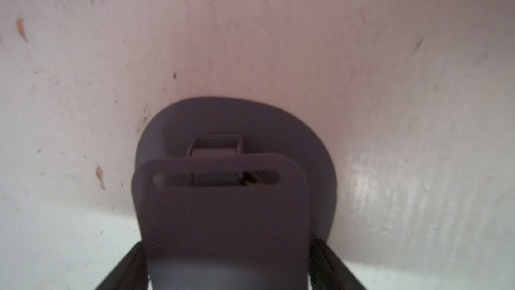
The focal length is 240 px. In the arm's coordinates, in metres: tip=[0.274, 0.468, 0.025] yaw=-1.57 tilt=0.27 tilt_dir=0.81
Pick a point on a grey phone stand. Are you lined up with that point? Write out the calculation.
Grey phone stand: pixel (223, 218)
Where the gripper would land: (233, 254)
Gap right in the picture ≈ -0.002 m
Gap up in the picture ≈ 0.022 m
Picture right, in the arm's axes = (cos(yaw), sin(yaw)) = (cos(-1.57), sin(-1.57)) = (0.001, -1.000)
Picture up, in the arm's axes = (-sin(yaw), cos(yaw)) = (1.000, 0.001)
Move = gap right · picture right + gap up · picture up = -0.002 · (0.001, -1.000) + 0.022 · (1.000, 0.001) = (0.022, 0.002) m
Target = tip + move = (0.274, 0.468) + (0.022, 0.002) = (0.296, 0.470) m
Distance to move = √(0.022² + 0.002²) = 0.022 m
Lined up (within 0.02 m)? 0.022 ≥ 0.02, so no
